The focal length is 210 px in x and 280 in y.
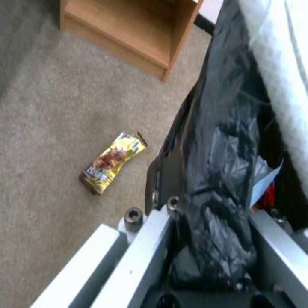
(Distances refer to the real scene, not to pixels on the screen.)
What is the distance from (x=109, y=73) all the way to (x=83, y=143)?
22.4 cm

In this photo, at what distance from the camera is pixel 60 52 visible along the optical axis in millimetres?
679

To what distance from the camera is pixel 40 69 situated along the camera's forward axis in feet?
2.080

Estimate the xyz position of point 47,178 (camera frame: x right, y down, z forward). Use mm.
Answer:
(-267, 46, 545)

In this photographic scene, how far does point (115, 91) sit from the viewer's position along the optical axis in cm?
71.5

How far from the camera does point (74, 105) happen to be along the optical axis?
640mm

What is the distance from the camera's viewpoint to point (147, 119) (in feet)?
2.388

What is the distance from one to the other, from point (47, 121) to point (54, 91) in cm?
7.7

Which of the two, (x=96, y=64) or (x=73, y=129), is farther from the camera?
(x=96, y=64)

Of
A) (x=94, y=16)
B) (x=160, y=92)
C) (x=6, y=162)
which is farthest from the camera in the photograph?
(x=160, y=92)

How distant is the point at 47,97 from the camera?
0.615 meters

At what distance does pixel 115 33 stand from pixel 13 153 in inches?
16.19

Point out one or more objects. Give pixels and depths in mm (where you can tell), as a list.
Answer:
- black bag (221, 150)
- gold snack packet (112, 161): 610 mm

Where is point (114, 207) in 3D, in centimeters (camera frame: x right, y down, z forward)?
(-10.7, 10.9, 58.7)

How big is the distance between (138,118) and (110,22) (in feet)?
0.862

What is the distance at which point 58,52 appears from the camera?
0.676 metres

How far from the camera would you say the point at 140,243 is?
0.249 ft

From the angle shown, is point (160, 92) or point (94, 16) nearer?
point (94, 16)
